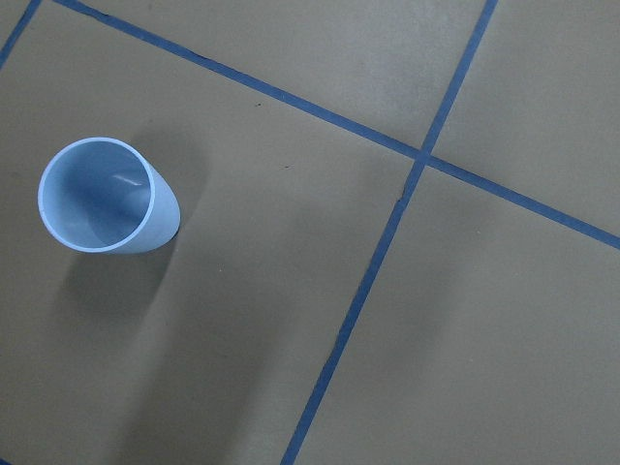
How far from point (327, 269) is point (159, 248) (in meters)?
0.151

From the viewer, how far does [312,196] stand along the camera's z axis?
40.4 cm

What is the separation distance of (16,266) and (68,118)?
14.1 centimetres

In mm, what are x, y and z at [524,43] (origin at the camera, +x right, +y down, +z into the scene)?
(202, -178, 423)

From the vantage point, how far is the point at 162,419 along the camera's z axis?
1.245 feet

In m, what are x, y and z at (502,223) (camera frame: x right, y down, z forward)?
(0.171, -0.007, 0.401)

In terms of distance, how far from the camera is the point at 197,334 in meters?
0.388

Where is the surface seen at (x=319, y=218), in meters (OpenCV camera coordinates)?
(0.007, -0.011, 0.402)

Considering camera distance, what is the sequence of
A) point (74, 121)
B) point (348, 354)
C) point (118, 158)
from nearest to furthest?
point (118, 158), point (348, 354), point (74, 121)

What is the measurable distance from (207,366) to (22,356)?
16.0 cm

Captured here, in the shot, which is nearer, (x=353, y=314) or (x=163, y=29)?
(x=353, y=314)

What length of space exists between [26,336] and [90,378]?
0.068 meters

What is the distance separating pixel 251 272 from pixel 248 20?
0.239 metres

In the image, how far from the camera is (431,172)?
0.407 m

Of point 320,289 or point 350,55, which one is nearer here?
point 320,289

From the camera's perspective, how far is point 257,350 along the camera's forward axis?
38.7cm

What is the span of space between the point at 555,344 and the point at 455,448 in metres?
0.124

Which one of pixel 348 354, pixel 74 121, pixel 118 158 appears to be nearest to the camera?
pixel 118 158

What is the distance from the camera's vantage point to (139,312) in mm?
391

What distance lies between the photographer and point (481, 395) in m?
0.382

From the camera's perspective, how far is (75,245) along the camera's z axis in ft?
0.968

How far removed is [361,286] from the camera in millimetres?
394

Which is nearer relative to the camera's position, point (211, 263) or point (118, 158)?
point (118, 158)
